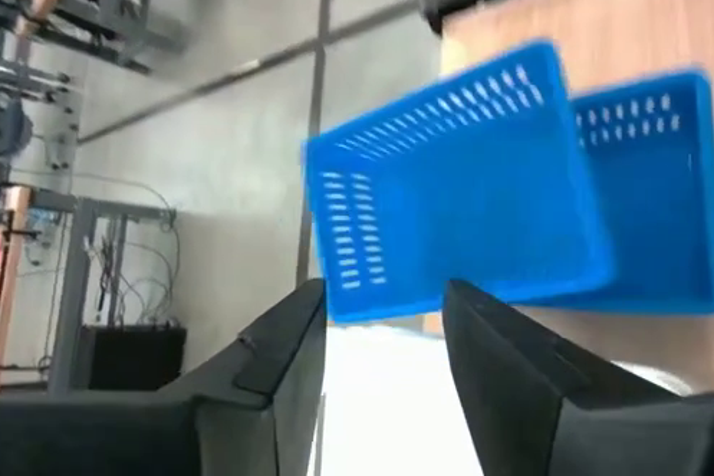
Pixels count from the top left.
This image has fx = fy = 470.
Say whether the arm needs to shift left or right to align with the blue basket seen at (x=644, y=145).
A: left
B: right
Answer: B
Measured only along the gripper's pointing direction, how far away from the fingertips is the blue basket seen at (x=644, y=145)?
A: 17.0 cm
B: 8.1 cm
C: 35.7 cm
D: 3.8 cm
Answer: A
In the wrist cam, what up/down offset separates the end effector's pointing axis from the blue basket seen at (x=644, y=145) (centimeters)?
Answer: Up 0.5 cm.
